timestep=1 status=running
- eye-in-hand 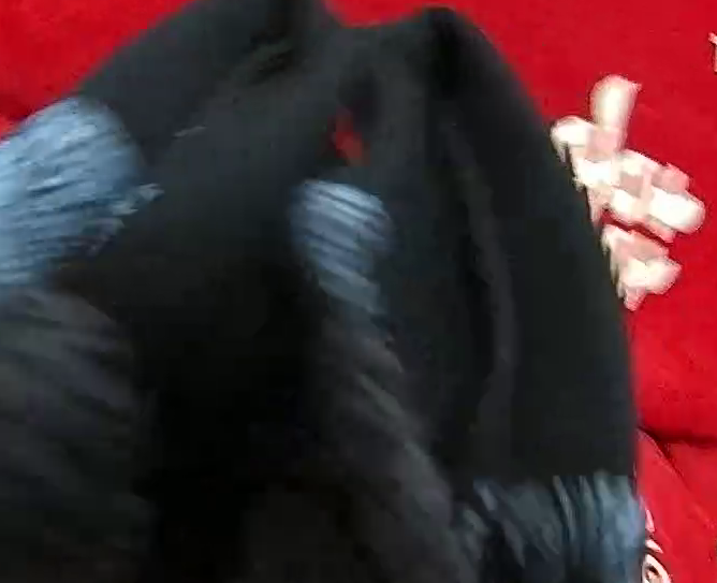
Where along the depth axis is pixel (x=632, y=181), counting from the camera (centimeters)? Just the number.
51.3

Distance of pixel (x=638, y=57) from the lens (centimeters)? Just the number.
49.1

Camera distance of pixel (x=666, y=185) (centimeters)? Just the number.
51.9

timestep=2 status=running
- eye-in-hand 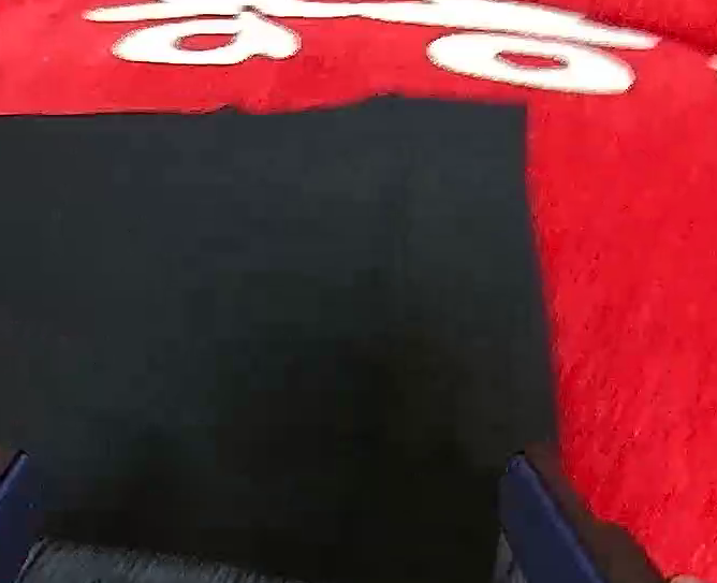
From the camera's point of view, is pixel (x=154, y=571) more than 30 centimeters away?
no

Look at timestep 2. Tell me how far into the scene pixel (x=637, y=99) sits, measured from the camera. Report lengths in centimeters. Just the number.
34.6

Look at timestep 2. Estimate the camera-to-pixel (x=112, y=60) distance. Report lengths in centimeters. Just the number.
36.8

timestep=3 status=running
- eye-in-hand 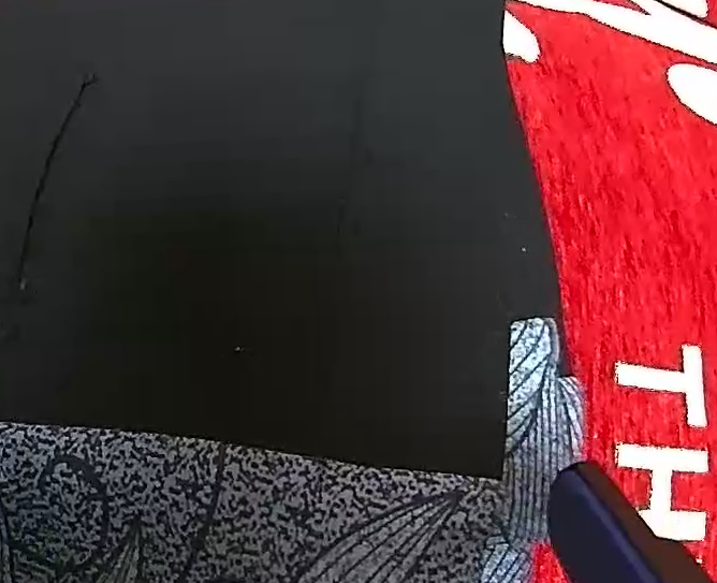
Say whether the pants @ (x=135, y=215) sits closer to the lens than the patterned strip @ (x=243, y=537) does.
no

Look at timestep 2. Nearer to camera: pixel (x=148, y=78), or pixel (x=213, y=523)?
pixel (x=213, y=523)

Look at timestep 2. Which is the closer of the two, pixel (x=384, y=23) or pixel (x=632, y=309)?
pixel (x=632, y=309)

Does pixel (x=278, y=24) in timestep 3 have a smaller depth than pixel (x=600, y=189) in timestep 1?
yes

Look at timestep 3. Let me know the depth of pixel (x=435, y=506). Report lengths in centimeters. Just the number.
13.5

